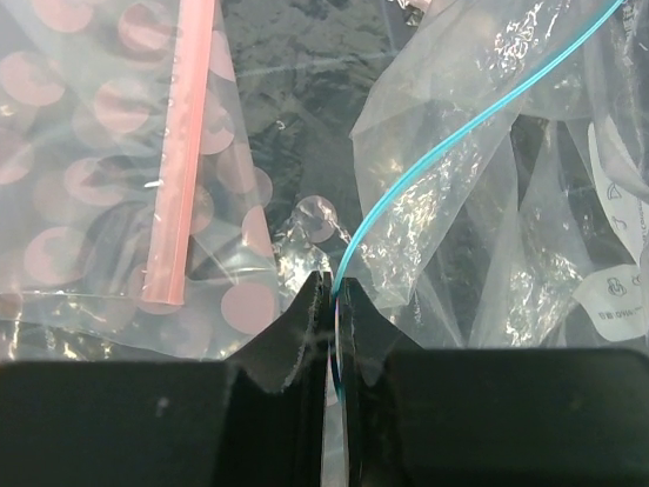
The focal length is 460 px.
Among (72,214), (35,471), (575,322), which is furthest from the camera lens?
(575,322)

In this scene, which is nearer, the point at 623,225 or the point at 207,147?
the point at 207,147

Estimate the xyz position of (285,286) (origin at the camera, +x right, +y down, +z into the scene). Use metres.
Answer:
(-0.021, 0.023, 0.252)

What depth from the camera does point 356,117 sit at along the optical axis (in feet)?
0.873

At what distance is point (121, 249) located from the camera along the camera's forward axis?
200 mm

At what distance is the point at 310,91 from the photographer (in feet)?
0.850

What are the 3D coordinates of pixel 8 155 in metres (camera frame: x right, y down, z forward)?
(-0.135, -0.038, 0.201)

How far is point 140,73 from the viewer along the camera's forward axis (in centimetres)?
21.7

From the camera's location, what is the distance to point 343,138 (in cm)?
26.4

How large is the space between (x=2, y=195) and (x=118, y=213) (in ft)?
0.147

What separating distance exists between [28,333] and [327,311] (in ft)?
0.550

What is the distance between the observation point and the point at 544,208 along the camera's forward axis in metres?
0.301

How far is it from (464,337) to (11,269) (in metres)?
0.238

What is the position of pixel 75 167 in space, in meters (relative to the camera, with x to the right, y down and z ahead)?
(-0.110, -0.034, 0.207)

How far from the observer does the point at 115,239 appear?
201 mm

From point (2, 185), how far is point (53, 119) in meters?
0.037

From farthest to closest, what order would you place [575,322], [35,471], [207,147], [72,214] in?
1. [575,322]
2. [207,147]
3. [72,214]
4. [35,471]

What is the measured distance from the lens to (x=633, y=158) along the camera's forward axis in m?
0.326

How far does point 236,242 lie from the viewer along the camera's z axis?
22.3 centimetres

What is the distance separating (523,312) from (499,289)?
0.023 m

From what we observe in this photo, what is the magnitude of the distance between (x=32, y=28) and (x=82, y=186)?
79mm

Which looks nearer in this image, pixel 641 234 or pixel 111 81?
pixel 111 81
